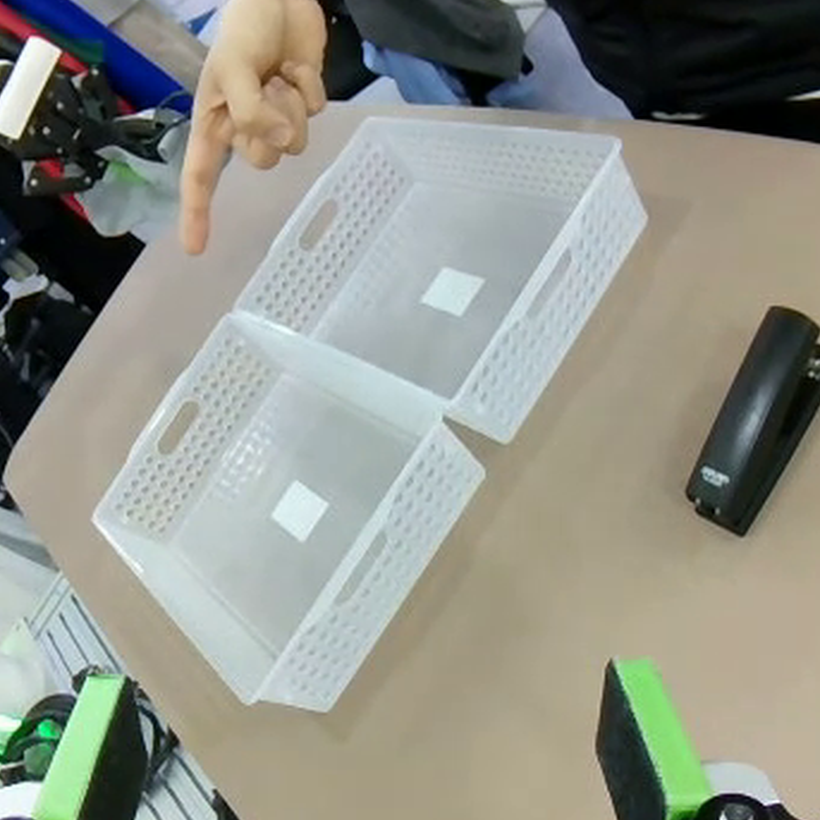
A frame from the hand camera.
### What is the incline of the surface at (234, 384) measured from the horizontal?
83°

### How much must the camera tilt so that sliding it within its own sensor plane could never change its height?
48°

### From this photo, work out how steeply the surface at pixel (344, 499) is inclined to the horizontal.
2°

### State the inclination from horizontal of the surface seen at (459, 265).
1°

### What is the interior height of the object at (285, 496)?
2.8 inches

